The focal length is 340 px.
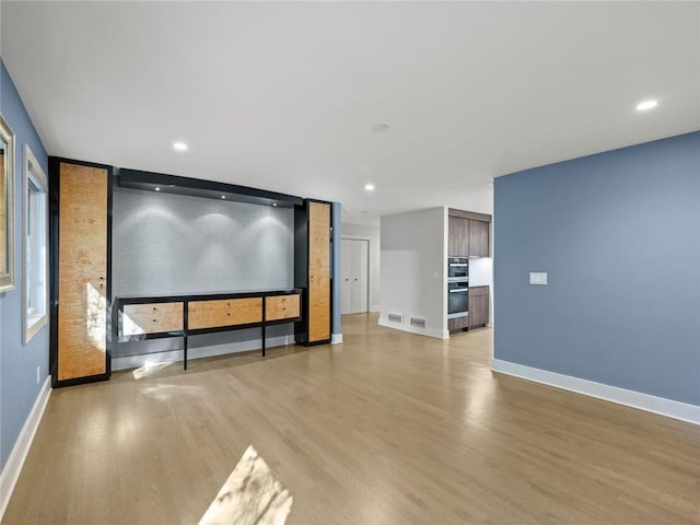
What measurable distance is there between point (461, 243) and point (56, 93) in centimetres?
617

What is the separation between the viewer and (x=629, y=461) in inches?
91.4

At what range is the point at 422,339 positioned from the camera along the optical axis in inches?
242

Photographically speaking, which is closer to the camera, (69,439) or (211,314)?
(69,439)

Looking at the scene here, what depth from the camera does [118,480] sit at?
6.84 feet

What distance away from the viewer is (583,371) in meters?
3.57

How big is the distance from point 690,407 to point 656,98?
2588 millimetres

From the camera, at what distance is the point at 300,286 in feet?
18.6

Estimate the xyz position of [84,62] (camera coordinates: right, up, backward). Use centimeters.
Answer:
(-150, 113, -190)

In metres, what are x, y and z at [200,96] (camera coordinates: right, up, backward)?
(-1.02, 1.13, -2.28)

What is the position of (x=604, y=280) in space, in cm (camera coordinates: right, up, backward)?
(261, -19, -344)

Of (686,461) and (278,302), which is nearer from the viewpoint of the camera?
(686,461)

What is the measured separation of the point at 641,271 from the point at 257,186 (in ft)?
15.0

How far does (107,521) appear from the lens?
1.75 meters

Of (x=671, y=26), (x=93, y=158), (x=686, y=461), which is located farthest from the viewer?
(x=93, y=158)

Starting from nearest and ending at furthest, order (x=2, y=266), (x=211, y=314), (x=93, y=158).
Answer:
(x=2, y=266) → (x=93, y=158) → (x=211, y=314)

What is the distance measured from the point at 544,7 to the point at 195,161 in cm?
338

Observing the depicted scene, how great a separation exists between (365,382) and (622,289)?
2803 millimetres

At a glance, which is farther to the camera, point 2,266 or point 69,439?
point 69,439

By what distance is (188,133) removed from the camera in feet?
9.59

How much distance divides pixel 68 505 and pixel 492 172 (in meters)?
4.71

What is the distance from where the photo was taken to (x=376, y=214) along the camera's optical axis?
755 cm

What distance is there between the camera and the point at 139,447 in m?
2.45
